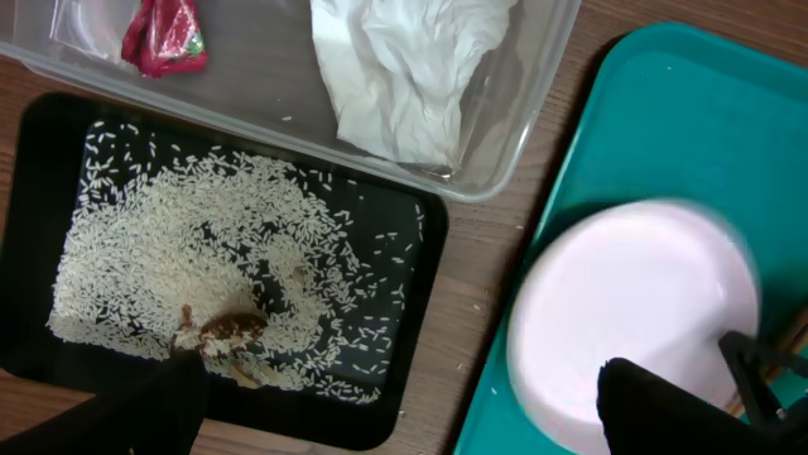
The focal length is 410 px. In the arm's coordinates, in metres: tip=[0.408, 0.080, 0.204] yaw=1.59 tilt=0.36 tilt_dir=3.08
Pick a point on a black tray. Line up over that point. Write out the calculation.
Black tray: at (298, 415)
Going straight down, the gripper lands at: (395, 248)
Gap right in the image ≈ -0.074 m
Gap up in the image ≈ -0.132 m
Image right, in the arm's axes = (cos(yaw), sin(yaw)) = (cos(1.59), sin(1.59)) = (-0.019, 1.000)
Image up, in the arm's axes = (-sin(yaw), cos(yaw)) = (-1.000, -0.019)
Move = gap right × image right + gap up × image up = -0.074 × (-0.019, 1.000) + (-0.132) × (-1.000, -0.019) = (0.133, -0.071) m
Target = tip + move = (0.408, 0.080) + (0.133, -0.071) = (0.541, 0.009) m
Distance to move = √(0.133² + (-0.071)²) = 0.151 m
Lined up already (within 0.02 m)? 0.151 ≥ 0.02, so no
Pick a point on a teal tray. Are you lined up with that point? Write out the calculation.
Teal tray: at (691, 134)
Going straight down, the gripper lands at: (395, 248)
Gap right in the image ≈ 0.216 m
Gap up in the image ≈ 0.086 m
Image right, in the arm's axes = (cos(yaw), sin(yaw)) = (cos(1.59), sin(1.59)) = (-0.019, 1.000)
Image up, in the arm's axes = (-sin(yaw), cos(yaw)) = (-1.000, -0.019)
Move = gap right × image right + gap up × image up = 0.216 × (-0.019, 1.000) + 0.086 × (-1.000, -0.019) = (-0.090, 0.214) m
Target = tip + move = (0.408, 0.080) + (-0.090, 0.214) = (0.318, 0.294) m
Distance to move = √((-0.090)² + 0.214²) = 0.232 m
Lined up (within 0.02 m)? 0.232 ≥ 0.02, so no
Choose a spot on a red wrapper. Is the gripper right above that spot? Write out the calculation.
Red wrapper: at (164, 44)
Going straight down, the gripper lands at: (395, 248)
Gap right in the image ≈ -0.149 m
Gap up in the image ≈ 0.134 m
Image right, in the arm's axes = (cos(yaw), sin(yaw)) = (cos(1.59), sin(1.59)) = (-0.019, 1.000)
Image up, in the arm's axes = (-sin(yaw), cos(yaw)) = (-1.000, -0.019)
Move = gap right × image right + gap up × image up = -0.149 × (-0.019, 1.000) + 0.134 × (-1.000, -0.019) = (-0.131, -0.152) m
Target = tip + move = (0.408, 0.080) + (-0.131, -0.152) = (0.277, -0.072) m
Distance to move = √((-0.131)² + (-0.152)²) = 0.201 m
Lined up (within 0.02 m)? 0.201 ≥ 0.02, so no
